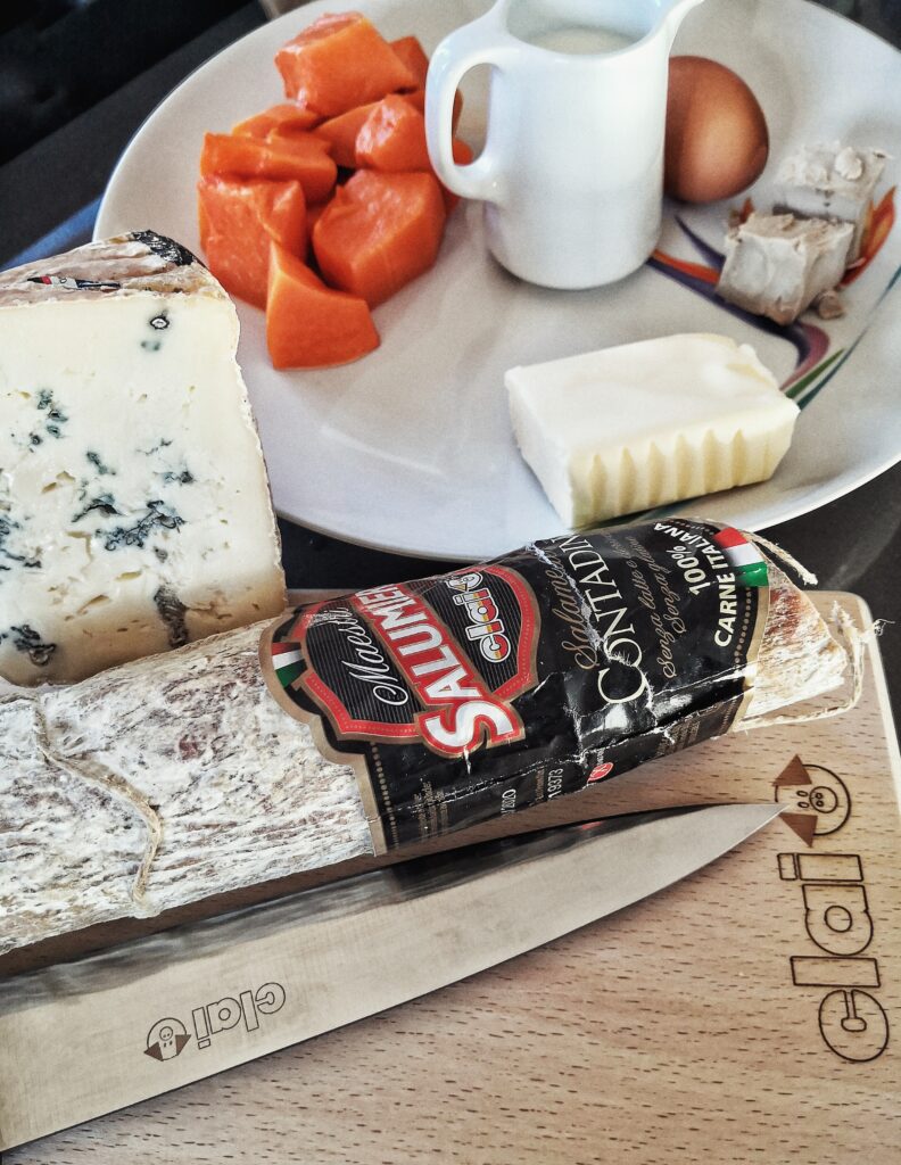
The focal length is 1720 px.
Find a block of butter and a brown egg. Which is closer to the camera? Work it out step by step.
Block of butter: at (649, 423), depth: about 50.2 cm
Brown egg: at (711, 132), depth: about 57.7 cm
Depths: 50.2 < 57.7
Closer: block of butter
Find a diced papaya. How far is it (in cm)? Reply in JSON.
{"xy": [340, 65], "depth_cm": 58.7}
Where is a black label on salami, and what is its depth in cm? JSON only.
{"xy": [523, 669], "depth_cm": 43.8}
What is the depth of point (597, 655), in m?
0.44
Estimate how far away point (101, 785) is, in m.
0.43
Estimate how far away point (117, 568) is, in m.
0.47
